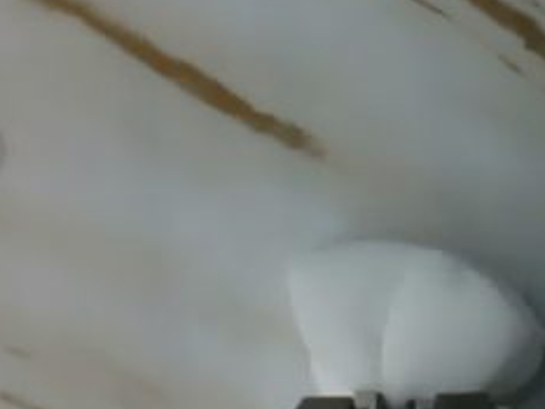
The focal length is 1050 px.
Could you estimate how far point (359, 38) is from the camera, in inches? I'd say 11.0 inches.
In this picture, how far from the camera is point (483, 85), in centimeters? It's roughly 27.3 centimeters from the lens.
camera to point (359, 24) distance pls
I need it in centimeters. 27.9 centimeters.
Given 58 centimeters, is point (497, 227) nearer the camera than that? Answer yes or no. Yes
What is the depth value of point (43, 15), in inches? Its depth is about 11.5 inches.
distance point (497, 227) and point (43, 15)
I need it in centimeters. approx 13.4 centimeters
